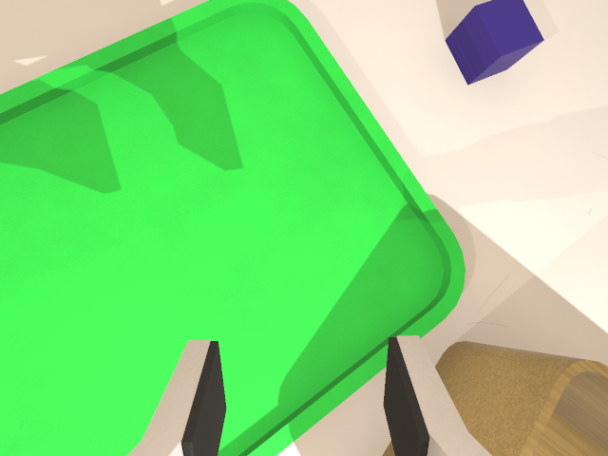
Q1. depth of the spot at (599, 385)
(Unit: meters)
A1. Roughly 0.155 m

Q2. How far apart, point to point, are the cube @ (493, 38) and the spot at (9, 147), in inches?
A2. Roughly 9.3 in

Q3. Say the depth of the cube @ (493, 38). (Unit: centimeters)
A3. Roughly 21.7 cm

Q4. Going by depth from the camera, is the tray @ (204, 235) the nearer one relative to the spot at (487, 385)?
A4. No

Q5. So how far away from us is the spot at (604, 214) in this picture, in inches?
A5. Roughly 9.8 in

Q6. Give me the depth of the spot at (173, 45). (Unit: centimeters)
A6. Roughly 21.1 cm

